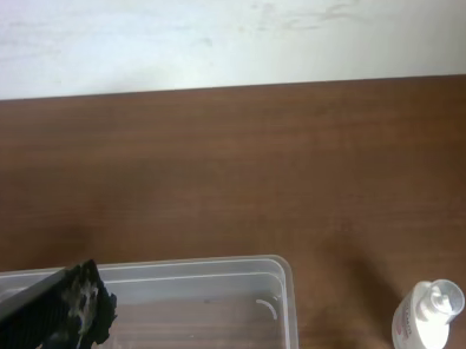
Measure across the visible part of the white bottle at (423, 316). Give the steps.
Real size: about 5.1 cm
Opposite edges: (400, 305), (448, 329)
Size in pixels = sqrt((448 - 400)^2 + (329 - 305)^2) = 54 px
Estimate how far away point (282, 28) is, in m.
0.594
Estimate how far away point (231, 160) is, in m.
0.574
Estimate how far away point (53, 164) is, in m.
0.576
